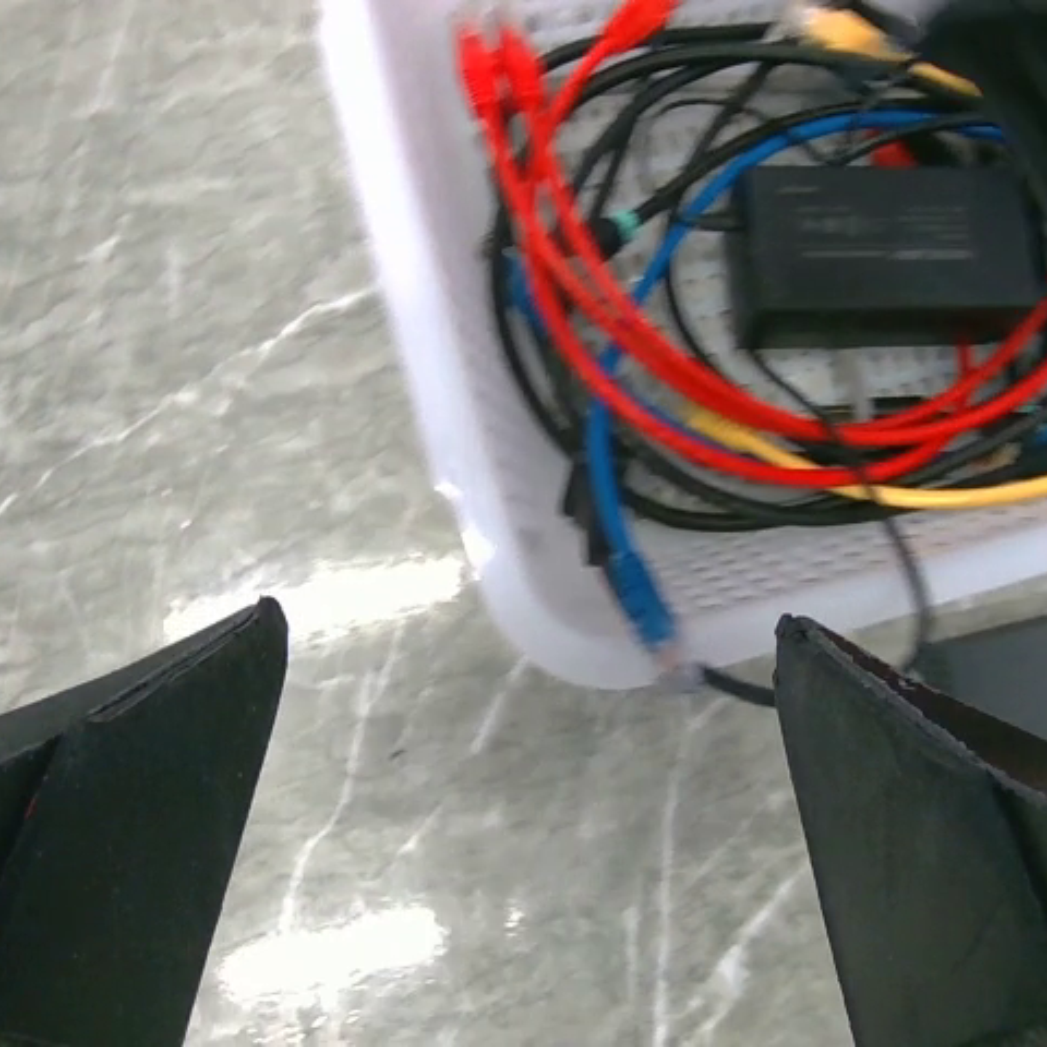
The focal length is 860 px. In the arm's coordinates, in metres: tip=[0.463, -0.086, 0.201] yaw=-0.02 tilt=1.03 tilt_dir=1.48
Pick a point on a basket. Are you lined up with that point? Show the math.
Basket: pixel (387, 49)
Spot straight below the gripper: (505, 638)
Error right in the image ≈ -0.039 m
Error up in the image ≈ 0.171 m
Image right, in the arm's axes = (cos(yaw), sin(yaw)) = (cos(-0.02), sin(-0.02)) = (1.000, -0.020)
Image up, in the arm's axes = (-sin(yaw), cos(yaw)) = (0.020, 1.000)
Move = error right × image right + error up × image up = -0.039 × (1.000, -0.020) + 0.171 × (0.020, 1.000) = (-0.036, 0.172) m
Goal = tip + move = (0.463, -0.086) + (-0.036, 0.172) = (0.427, 0.086) m
Length of the move = √((-0.036)² + 0.172²) = 0.176 m
Lined up (within 0.02 m)? 0.176 ≥ 0.02, so no
